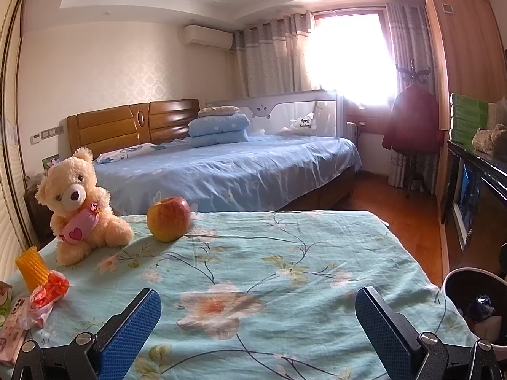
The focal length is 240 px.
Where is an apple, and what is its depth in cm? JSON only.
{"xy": [168, 218], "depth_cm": 41.7}
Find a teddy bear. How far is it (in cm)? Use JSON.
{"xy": [78, 208], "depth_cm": 34.9}
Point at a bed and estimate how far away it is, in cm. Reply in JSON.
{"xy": [230, 170], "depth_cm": 83.5}
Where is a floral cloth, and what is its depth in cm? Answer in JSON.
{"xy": [268, 277], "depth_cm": 33.0}
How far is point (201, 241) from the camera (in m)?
0.431
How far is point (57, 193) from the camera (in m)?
0.315
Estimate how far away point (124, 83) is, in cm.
205.1
